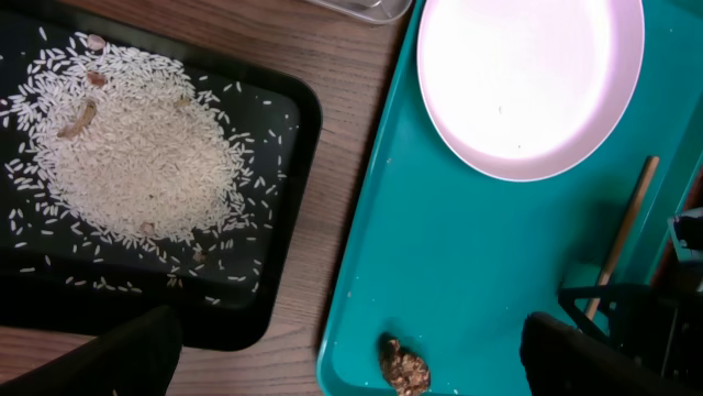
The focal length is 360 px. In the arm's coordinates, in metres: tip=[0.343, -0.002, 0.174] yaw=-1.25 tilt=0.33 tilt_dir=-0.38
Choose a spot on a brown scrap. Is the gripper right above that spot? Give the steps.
Brown scrap: pixel (71, 131)
Going straight down, the gripper lands at: (302, 203)
Error right in the image ≈ -0.144 m
Error up in the image ≈ 0.047 m
Image right, in the arm's axes = (cos(yaw), sin(yaw)) = (cos(-1.25), sin(-1.25)) = (0.315, -0.949)
Image up, in the arm's axes = (-sin(yaw), cos(yaw)) = (0.949, 0.315)
Move = error right × image right + error up × image up = -0.144 × (0.315, -0.949) + 0.047 × (0.949, 0.315) = (-0.001, 0.151) m
Goal = tip + move = (0.343, -0.002) + (-0.001, 0.151) = (0.342, 0.149) m
Length of the move = √((-0.001)² + 0.151²) = 0.151 m
Lined up (within 0.02 m)? 0.151 ≥ 0.02, so no
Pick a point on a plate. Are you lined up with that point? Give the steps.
Plate: pixel (531, 62)
Going straight down, the gripper lands at: (302, 203)
Error right in the image ≈ 0.181 m
Error up in the image ≈ 0.103 m
Image right, in the arm's axes = (cos(yaw), sin(yaw)) = (cos(-1.25), sin(-1.25)) = (0.315, -0.949)
Image up, in the arm's axes = (-sin(yaw), cos(yaw)) = (0.949, 0.315)
Move = error right × image right + error up × image up = 0.181 × (0.315, -0.949) + 0.103 × (0.949, 0.315) = (0.155, -0.139) m
Goal = tip + move = (0.343, -0.002) + (0.155, -0.139) = (0.498, -0.141) m
Length of the move = √(0.155² + (-0.139)²) = 0.208 m
Lined up (within 0.02 m)? 0.208 ≥ 0.02, so no
